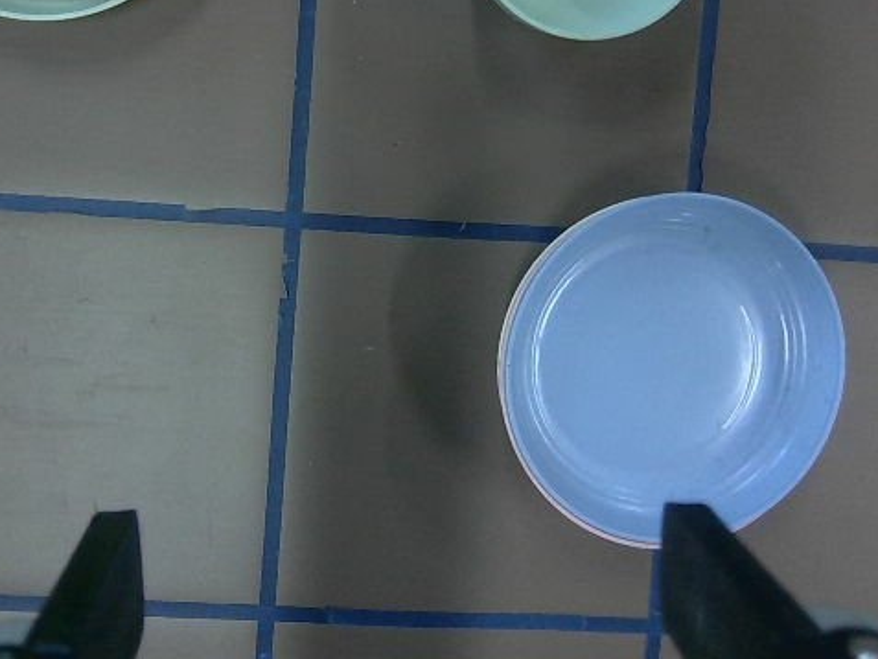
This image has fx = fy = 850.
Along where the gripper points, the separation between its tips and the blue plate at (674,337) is 0.354 meters.
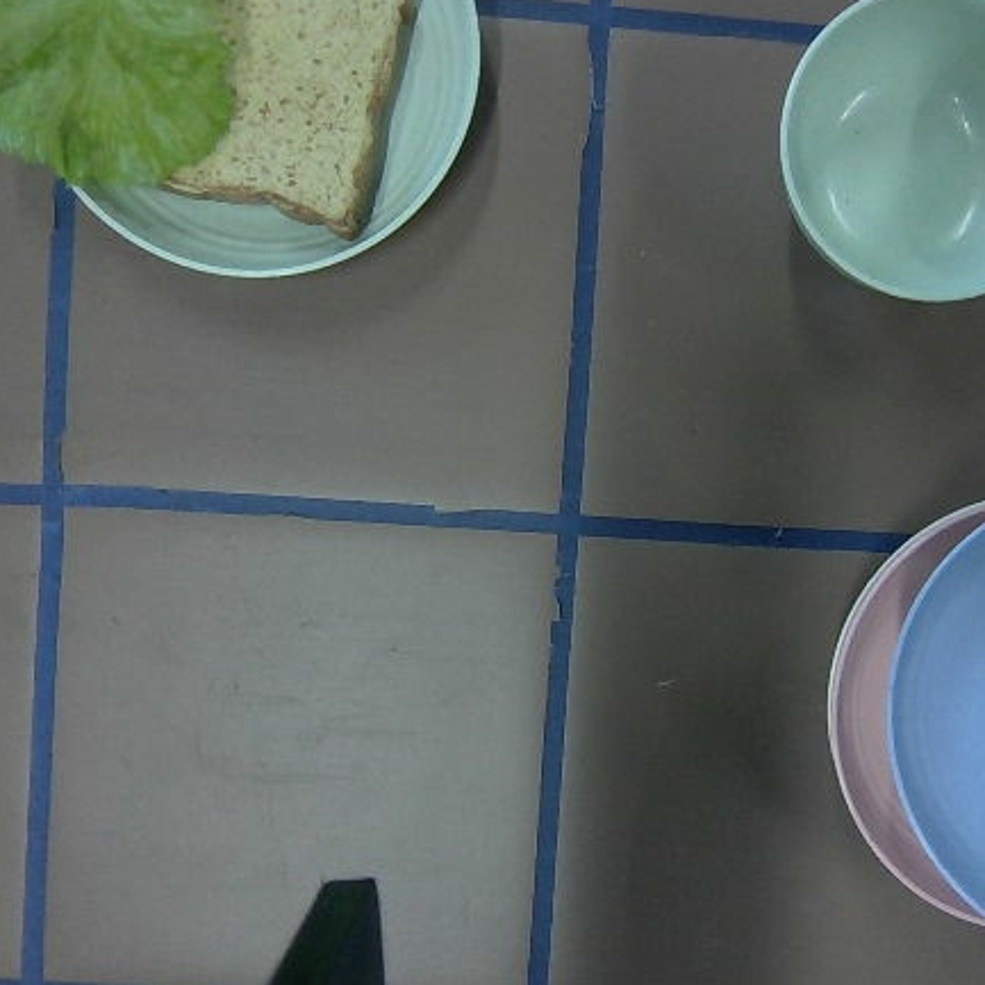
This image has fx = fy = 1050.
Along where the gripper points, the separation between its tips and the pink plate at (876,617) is 0.339 meters.
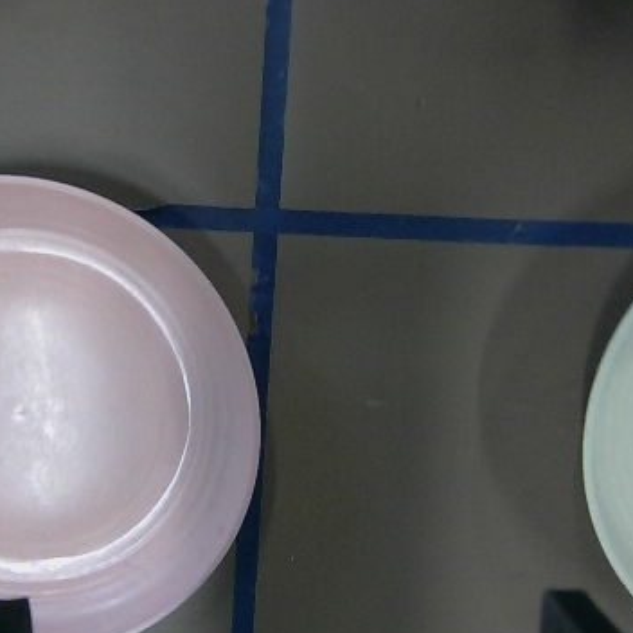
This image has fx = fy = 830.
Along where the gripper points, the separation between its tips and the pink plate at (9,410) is 0.197 meters.
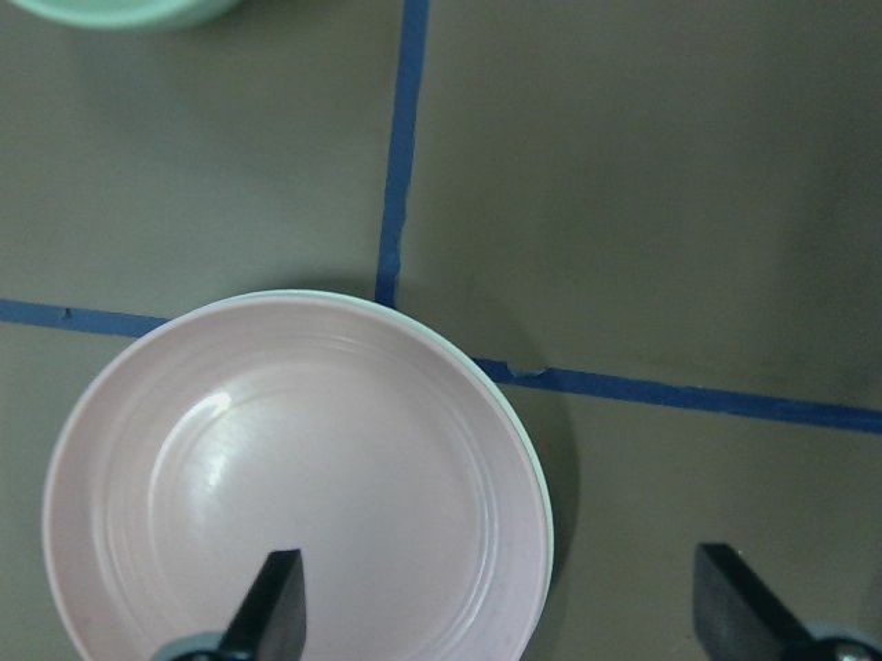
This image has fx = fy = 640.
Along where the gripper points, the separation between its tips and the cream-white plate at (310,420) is 0.134 meters.
